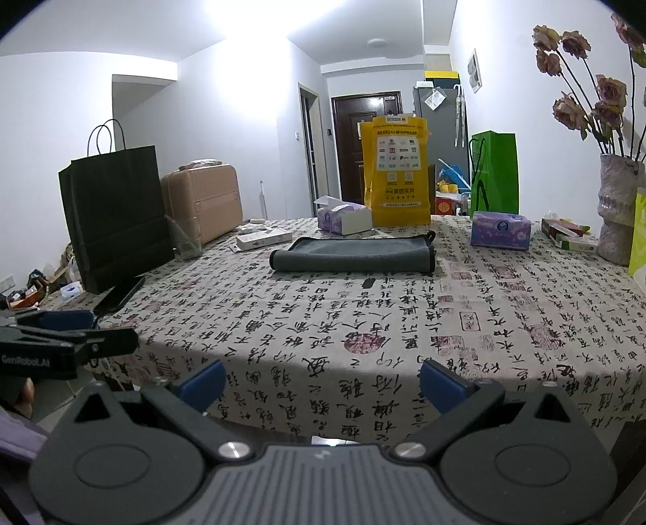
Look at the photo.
From the lens, the point at (460, 96) is about 250.4 centimeters away.
From the lens, the point at (340, 102) is about 445.4 centimeters away.
From the lens, the point at (222, 194) is about 90.5 centimeters away.
From the lens, the point at (407, 244) is about 60.1 centimeters away.
From the lens, the point at (471, 287) is about 41.5 centimeters away.
From the lens, the point at (164, 337) is about 37.0 centimeters away.
In this image, the depth of the point at (456, 126) is roughly 268.2 centimeters.
